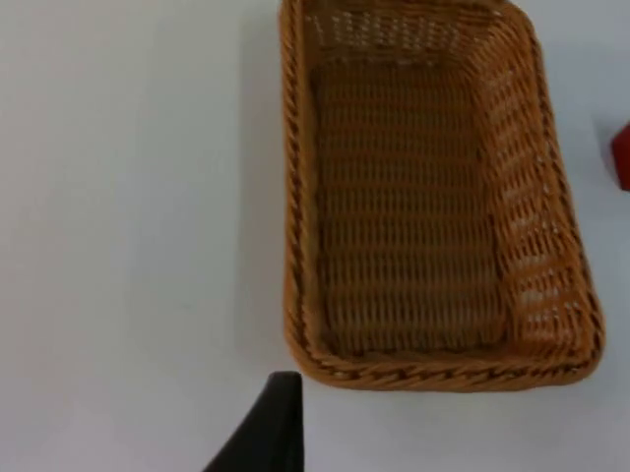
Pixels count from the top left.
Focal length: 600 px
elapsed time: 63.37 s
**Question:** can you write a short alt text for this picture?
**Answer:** an empty brown wicker basket on a pale surface, seen from above.

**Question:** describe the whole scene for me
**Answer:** a rectangular brown woven basket sits empty on a plain whitish surface. part of a red object shows at the right edge, and a dark shape, probably part of the gripper, pokes in from the bottom.

**Question:** What distance is the basket at <422, 196> from the camera at?
**Answer:** The range from the camera to the basket at <422, 196> is 434 mm.

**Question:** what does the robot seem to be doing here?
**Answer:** not clear, maybe hovering near a container

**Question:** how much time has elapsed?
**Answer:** 63.37 s have elapsed.

**Question:** From where the camera sits, does the spot at <269, 435> lie nearer than the spot at <537, 449>? Reply YES or NO.
**Answer:** YES.

